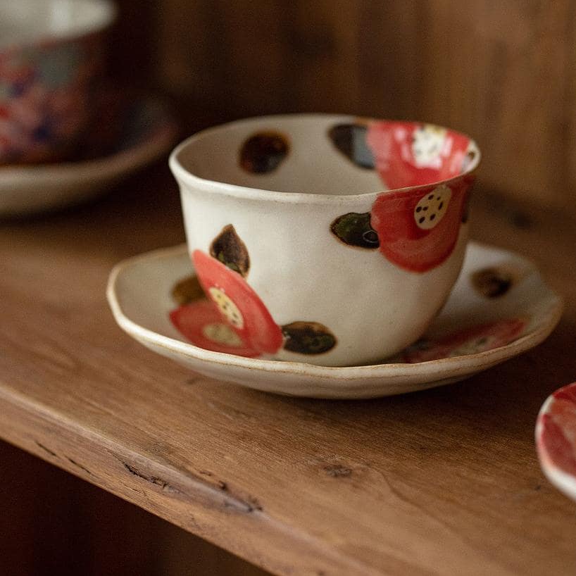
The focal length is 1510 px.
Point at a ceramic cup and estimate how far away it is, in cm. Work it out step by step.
Location: (324, 233)
Edge pixels: (191, 252), (467, 210)
Apparent size = sqrt((467 - 191)**2 + (252 - 210)**2) = 279 px
Real size ~ 9.0 cm
Depth = focal length * real size / apparent size = 1510 * 9.0 / 279 = 48.7 cm
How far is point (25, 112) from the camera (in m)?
0.65
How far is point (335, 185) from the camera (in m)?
0.55
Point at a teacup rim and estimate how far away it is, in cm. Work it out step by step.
Location: (289, 195)
Edge pixels: (170, 165), (474, 172)
Apparent size = sqrt((474 - 170)**2 + (172 - 165)**2) = 304 px
Real size ~ 9.5 cm
Depth = focal length * real size / apparent size = 1510 * 9.5 / 304 = 47.2 cm
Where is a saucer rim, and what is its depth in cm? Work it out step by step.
Location: (313, 368)
Edge pixels: (116, 319), (542, 340)
Apparent size = sqrt((542 - 116)**2 + (340 - 319)**2) = 427 px
Real size ~ 13.3 cm
Depth = focal length * real size / apparent size = 1510 * 13.3 / 427 = 47.0 cm
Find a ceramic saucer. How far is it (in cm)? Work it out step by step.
Location: (438, 359)
Edge pixels: (117, 320), (551, 327)
Apparent size = sqrt((551 - 117)**2 + (327 - 320)**2) = 434 px
Real size ~ 14.7 cm
Depth = focal length * real size / apparent size = 1510 * 14.7 / 434 = 51.1 cm
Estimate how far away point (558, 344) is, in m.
0.54
